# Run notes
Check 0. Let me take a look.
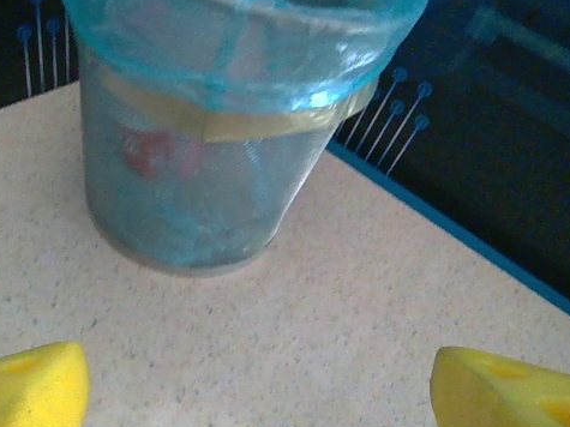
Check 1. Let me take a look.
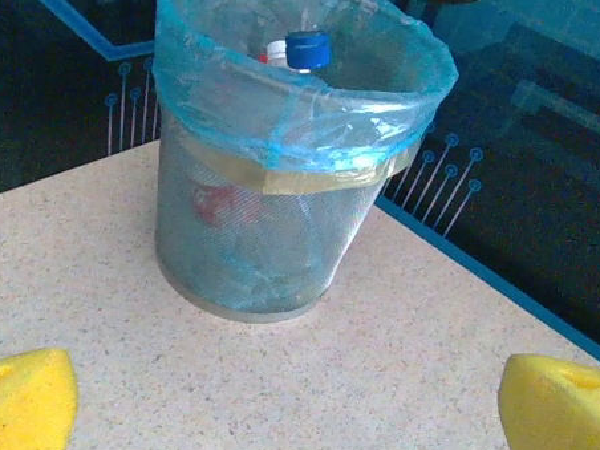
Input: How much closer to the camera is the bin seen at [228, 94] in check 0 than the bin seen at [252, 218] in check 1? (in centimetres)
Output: 16.3 cm.
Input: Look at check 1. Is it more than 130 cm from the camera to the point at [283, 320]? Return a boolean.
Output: False
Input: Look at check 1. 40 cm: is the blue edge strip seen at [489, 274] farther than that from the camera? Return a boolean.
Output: True
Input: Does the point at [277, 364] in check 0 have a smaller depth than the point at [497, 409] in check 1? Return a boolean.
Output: True
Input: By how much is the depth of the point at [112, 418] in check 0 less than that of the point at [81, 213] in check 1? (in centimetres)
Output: 24.7 cm.
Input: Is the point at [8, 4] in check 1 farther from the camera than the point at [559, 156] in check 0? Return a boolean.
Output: False
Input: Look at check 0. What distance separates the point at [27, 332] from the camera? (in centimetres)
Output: Roughly 36.4 cm.
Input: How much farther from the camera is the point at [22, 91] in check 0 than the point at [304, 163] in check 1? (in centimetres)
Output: 14.3 cm.
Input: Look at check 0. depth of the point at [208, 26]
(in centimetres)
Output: Roughly 24.4 cm.
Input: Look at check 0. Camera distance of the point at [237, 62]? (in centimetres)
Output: Roughly 26.0 cm.
